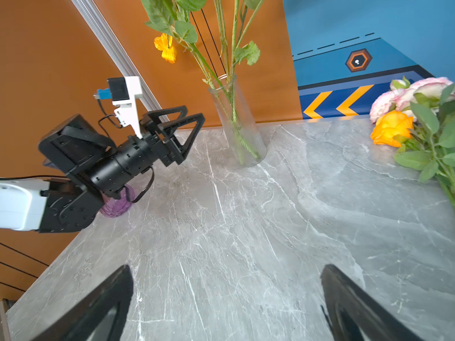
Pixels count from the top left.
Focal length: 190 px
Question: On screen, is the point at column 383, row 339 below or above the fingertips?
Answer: below

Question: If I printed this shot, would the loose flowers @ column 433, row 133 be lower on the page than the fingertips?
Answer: no

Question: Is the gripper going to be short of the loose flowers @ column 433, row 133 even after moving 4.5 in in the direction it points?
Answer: yes

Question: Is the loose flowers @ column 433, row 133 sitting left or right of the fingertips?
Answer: right

